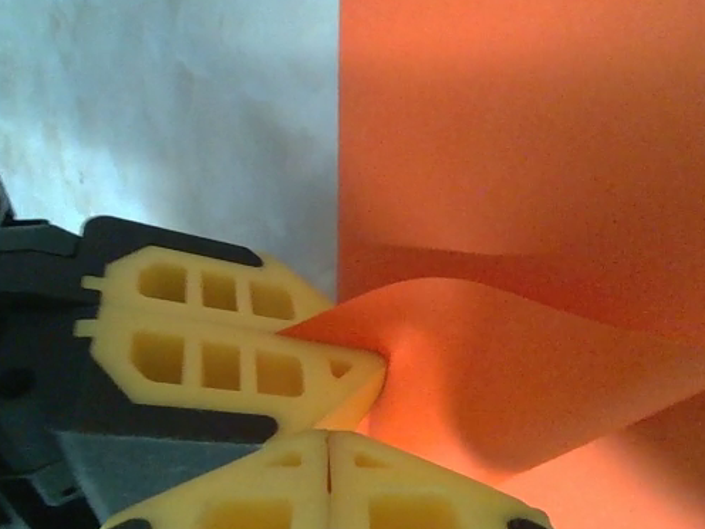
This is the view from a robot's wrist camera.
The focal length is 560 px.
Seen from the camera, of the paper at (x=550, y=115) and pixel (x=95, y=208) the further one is pixel (x=95, y=208).
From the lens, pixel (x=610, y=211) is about 9.2cm away.
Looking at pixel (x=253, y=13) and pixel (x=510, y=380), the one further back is pixel (x=253, y=13).
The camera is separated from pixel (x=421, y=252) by 12.0cm.
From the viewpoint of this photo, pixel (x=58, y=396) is 8.8cm away.
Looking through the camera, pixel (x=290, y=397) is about 10.7cm away.
